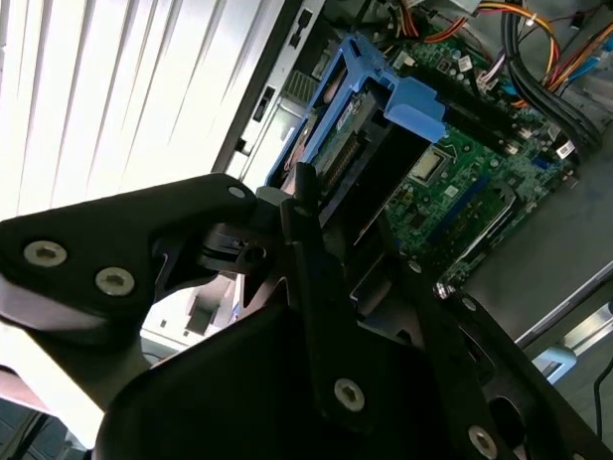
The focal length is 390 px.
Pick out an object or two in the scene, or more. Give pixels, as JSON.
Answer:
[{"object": "disk", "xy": [332, 145]}]

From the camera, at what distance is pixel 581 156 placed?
0.37 meters

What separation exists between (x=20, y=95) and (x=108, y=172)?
0.403 ft

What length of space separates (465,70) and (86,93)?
40.8 centimetres

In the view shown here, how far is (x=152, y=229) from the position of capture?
8.4 centimetres

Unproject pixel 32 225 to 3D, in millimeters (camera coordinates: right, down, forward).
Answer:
(-51, -1, 72)

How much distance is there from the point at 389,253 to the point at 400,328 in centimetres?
3.0

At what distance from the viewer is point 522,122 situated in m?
0.42

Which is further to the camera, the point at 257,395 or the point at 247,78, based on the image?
the point at 247,78

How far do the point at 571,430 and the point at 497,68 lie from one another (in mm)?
344

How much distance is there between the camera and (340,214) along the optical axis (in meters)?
0.14

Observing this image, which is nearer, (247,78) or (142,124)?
(247,78)

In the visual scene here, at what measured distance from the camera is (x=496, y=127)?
42.0 cm

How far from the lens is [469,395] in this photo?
0.257 feet

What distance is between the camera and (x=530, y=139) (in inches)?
16.86

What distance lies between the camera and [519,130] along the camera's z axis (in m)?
0.41

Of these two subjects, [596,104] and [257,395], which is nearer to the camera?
[257,395]

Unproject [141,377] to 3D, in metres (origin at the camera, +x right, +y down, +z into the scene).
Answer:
(-0.026, 0.023, 0.062)
